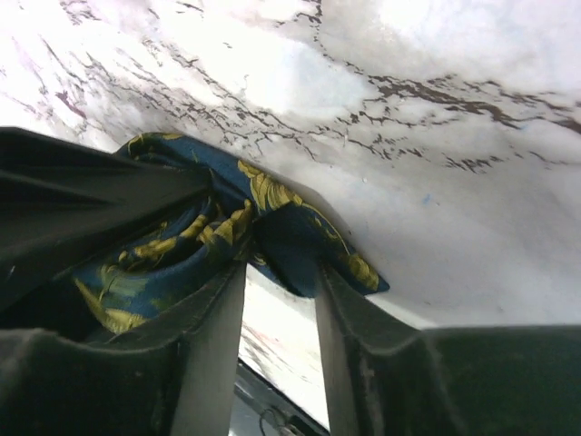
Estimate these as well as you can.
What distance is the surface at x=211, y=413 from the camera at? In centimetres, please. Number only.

8.9

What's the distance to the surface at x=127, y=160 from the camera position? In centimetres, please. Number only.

14.6

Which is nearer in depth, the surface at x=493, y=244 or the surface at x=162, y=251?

surface at x=493, y=244

